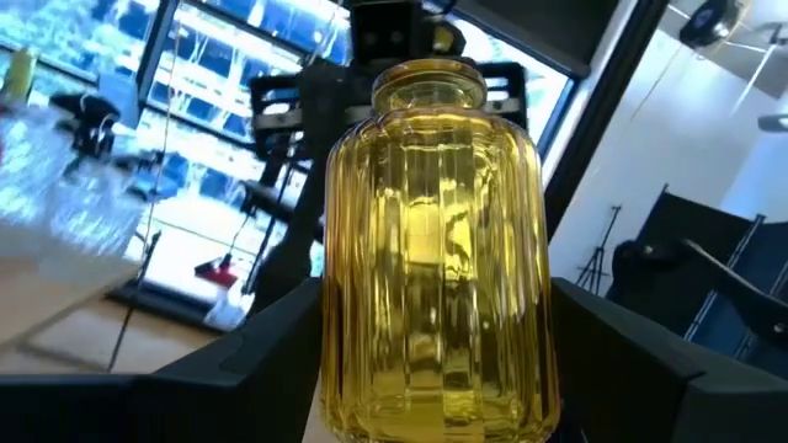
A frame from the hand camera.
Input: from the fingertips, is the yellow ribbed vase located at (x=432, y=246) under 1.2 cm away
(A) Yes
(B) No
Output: B
